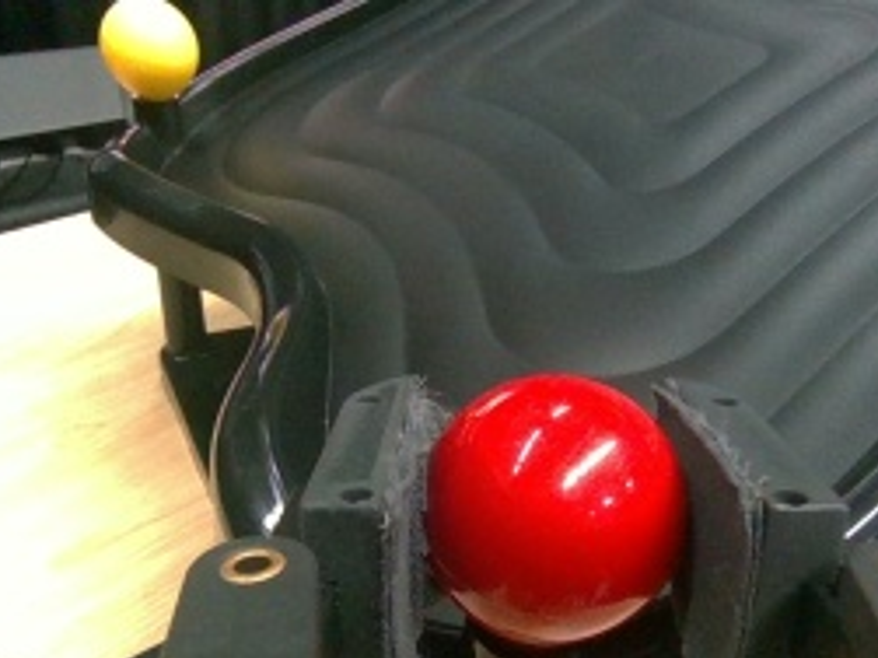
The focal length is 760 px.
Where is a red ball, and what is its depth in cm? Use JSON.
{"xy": [554, 467], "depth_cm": 8.2}
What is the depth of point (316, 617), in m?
0.064
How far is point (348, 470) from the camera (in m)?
0.079
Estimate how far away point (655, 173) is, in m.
0.201
